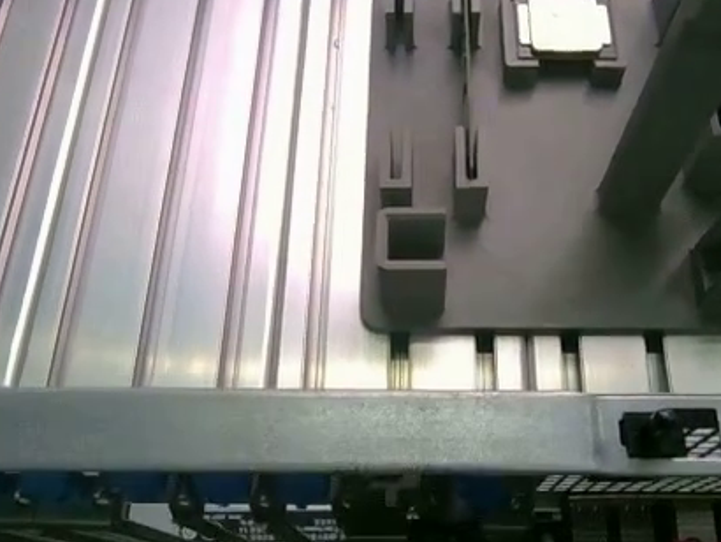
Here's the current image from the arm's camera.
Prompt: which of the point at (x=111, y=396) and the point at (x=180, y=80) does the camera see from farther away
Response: the point at (x=180, y=80)

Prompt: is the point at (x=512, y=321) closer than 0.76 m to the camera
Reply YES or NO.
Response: YES

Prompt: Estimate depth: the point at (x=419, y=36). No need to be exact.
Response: 0.40 m

